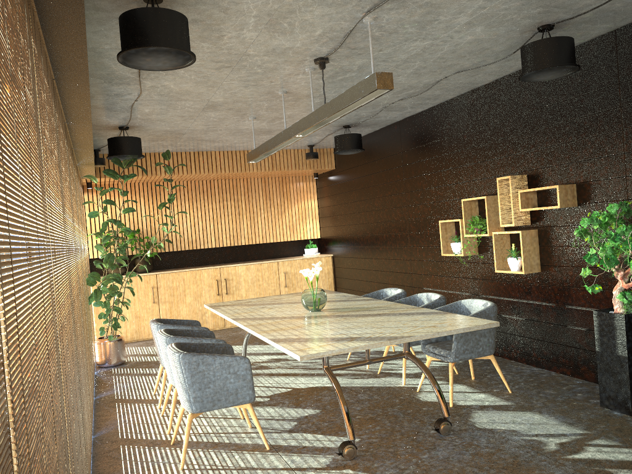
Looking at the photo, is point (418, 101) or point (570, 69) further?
point (418, 101)

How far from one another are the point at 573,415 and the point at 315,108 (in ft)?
15.9

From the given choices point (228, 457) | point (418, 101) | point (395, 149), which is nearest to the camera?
point (228, 457)

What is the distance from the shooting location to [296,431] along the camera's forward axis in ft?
16.5

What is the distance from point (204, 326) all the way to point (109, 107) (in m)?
5.46

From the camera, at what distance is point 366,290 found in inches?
413

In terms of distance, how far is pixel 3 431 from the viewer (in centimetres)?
113

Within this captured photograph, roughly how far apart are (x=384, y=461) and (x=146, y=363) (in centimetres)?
521

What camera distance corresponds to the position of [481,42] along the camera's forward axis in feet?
17.2

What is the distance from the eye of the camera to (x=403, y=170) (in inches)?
350

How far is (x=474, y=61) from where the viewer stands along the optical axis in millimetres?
5860

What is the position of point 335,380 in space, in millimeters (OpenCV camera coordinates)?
(165, 1216, 4637)

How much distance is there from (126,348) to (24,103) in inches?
334

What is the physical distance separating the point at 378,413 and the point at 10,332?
4497mm

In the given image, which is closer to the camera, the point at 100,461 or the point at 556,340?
the point at 100,461

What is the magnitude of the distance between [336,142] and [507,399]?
4.91 metres

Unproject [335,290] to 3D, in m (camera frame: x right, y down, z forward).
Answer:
(0.42, 1.16, 11.91)

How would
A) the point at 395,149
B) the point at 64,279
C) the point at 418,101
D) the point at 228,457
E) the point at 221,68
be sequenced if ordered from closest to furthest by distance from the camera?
the point at 64,279 < the point at 228,457 < the point at 221,68 < the point at 418,101 < the point at 395,149

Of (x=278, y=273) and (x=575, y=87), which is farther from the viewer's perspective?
(x=278, y=273)

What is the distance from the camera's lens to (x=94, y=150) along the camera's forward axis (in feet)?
30.3

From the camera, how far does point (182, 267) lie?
11.5m

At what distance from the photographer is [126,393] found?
682 centimetres

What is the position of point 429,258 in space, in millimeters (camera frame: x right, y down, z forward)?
(1738, 336, 8401)
